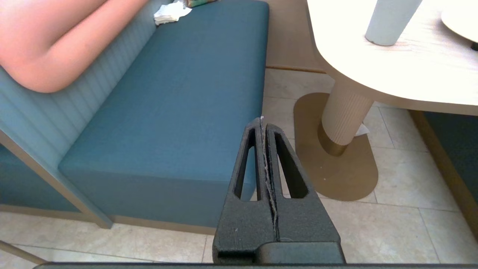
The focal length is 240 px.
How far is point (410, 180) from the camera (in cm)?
110.5
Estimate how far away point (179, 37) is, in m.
0.99
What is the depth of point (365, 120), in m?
1.35
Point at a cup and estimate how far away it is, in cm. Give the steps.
Position in the image: (390, 20)
Edge pixels: (373, 13), (406, 25)
Size in the image = √((406 − 373)² + (25 − 13)²) = 35 px
Real size ≈ 6.4 cm
Depth = focal length × real size / size in the image = 240 × 6.4 / 35 = 43.9 cm
